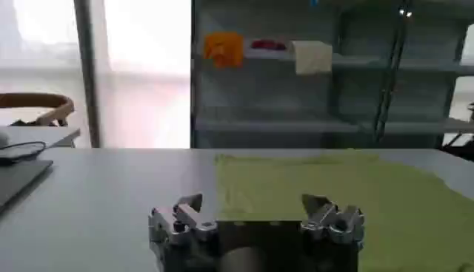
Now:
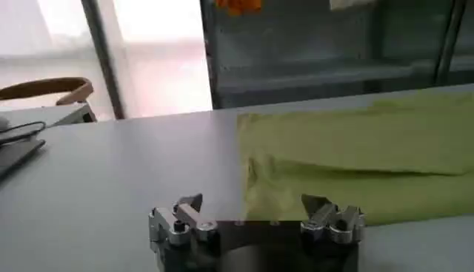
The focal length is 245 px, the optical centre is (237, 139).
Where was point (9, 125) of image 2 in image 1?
[10, 142]
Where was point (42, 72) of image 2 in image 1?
[22, 86]
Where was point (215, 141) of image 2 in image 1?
[196, 176]
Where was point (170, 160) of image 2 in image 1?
[161, 187]
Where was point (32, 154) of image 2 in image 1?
[42, 172]
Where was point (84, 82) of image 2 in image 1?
[67, 101]
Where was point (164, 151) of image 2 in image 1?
[156, 180]
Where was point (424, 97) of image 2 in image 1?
[353, 156]
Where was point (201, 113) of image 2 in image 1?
[184, 150]
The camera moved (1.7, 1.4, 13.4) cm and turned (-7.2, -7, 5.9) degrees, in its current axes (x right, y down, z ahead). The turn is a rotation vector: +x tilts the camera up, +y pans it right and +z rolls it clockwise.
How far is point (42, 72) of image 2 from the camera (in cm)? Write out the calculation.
In image 1: (22, 86)
Lens distortion: small
Without the rotation = (22, 86) rotated by (7.2, 7, -5.9) degrees = (60, 79)
Shift in x = 60 - 42 = 18 px
Pixels from centre = 60 - 237 = -177 px
Depth = (focal length × move right - pixels from centre × move ahead) / shift = (245 × 1.7 - (-177) × 13.4) / 18 = (416.5 - (-2371.8)) / 18 = 2788.3 / 18 = 154.9 cm
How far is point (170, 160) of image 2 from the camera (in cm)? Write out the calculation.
In image 1: (161, 187)
Lens distortion: small
Without the rotation = (161, 187) rotated by (7.2, 7, -5.9) degrees = (197, 160)
Shift in x = 197 - 170 = 27 px
Pixels from centre = 197 - 237 = -40 px
Depth = (focal length × move right - pixels from centre × move ahead) / shift = (245 × 1.7 - (-40) × 13.4) / 27 = (416.5 - (-536)) / 27 = 952.5 / 27 = 35.3 cm
